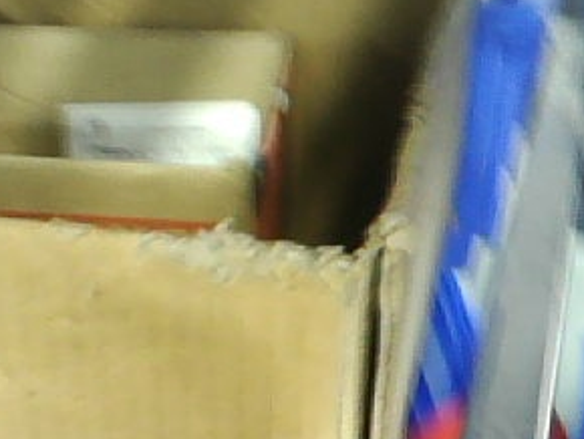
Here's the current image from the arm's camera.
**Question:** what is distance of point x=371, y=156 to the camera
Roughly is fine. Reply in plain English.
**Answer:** Looks like 50 cm.

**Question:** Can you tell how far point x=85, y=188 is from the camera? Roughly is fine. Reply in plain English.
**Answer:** Roughly 34 cm.

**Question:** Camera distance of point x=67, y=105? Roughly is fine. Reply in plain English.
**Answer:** Close to 47 cm.

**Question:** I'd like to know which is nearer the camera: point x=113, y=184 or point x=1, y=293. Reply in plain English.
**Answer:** Point x=1, y=293, it seems.

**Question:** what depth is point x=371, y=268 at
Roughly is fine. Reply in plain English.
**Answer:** That's 23 cm.

